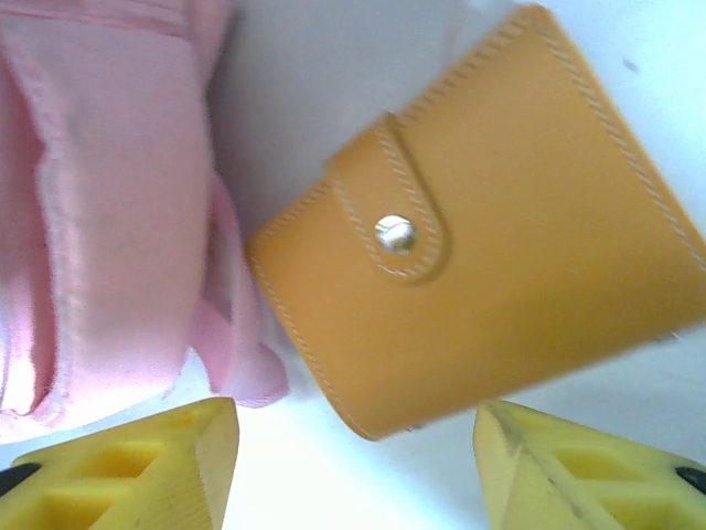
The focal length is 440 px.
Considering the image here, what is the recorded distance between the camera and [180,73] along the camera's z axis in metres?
0.111

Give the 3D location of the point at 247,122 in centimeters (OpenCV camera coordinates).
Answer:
(-3.4, -4.6, 14.1)

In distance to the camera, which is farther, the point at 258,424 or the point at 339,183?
the point at 258,424

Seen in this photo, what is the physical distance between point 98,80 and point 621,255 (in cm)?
12.2

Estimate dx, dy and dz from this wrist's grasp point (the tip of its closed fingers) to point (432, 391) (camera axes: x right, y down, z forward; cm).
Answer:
(2.2, 0.2, 2.9)

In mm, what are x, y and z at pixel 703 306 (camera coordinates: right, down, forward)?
(71, 8, 87)

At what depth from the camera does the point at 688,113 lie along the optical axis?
0.311 feet

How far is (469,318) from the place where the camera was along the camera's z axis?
0.366 feet

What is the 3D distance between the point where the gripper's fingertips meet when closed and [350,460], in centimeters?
8.7

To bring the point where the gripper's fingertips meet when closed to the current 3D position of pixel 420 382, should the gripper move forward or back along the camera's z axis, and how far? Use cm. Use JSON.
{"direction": "forward", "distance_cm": 3.0}

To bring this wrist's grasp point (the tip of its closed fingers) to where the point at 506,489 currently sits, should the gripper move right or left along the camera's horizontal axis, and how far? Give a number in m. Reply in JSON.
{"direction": "right", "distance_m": 0.026}

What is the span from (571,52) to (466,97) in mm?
22

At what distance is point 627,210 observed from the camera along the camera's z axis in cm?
9.1

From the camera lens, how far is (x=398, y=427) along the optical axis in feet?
0.437

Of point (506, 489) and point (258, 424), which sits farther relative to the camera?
point (258, 424)

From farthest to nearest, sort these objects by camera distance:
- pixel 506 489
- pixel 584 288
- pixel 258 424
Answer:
pixel 258 424, pixel 584 288, pixel 506 489

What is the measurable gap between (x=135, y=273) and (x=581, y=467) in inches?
4.23

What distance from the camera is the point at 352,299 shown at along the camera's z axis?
12.5cm

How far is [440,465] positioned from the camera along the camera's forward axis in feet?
0.500

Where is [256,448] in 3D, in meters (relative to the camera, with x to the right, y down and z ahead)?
(-0.042, 0.081, 0.190)

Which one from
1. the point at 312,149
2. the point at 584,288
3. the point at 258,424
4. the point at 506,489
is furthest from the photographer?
the point at 258,424

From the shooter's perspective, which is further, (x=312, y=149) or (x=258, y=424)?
(x=258, y=424)

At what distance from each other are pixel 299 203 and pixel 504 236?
0.057 m

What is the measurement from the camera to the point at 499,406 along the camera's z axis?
0.085 meters

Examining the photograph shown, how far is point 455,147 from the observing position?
10.2 cm

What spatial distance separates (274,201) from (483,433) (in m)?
0.096

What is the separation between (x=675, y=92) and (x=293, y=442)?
0.169m
